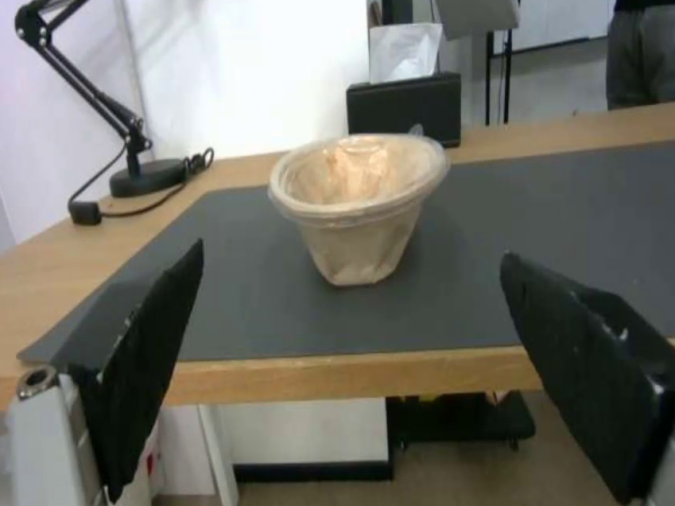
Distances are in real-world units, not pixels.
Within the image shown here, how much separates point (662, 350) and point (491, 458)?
4.460ft

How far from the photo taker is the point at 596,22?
259.0cm

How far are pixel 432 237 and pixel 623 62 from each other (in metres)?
1.09

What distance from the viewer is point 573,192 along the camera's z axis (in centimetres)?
45.1

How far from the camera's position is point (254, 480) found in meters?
1.28

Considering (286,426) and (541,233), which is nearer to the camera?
(541,233)

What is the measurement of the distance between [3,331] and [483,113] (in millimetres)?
2911

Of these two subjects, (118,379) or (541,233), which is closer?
(118,379)

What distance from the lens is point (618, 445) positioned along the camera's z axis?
0.08 m

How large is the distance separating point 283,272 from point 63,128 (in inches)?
32.22

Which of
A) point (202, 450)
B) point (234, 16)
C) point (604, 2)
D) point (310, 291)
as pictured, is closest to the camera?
point (310, 291)

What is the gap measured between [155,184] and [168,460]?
857mm

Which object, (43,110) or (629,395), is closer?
(629,395)

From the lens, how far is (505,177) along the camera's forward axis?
1.691ft

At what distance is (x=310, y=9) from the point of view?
0.80 m

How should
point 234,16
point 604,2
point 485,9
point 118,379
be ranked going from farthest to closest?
point 604,2 → point 485,9 → point 234,16 → point 118,379

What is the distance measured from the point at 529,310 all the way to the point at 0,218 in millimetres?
1190

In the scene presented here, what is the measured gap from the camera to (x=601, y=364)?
8.5 cm

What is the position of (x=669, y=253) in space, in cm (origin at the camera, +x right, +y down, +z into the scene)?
(26.7, 0.1, 32.2)

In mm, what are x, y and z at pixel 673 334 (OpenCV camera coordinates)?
(202, 37, 241)

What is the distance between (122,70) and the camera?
0.82 m

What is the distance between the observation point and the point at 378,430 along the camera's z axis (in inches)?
47.51

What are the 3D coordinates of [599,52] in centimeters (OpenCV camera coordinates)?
(176.8, -101.4, 271.7)
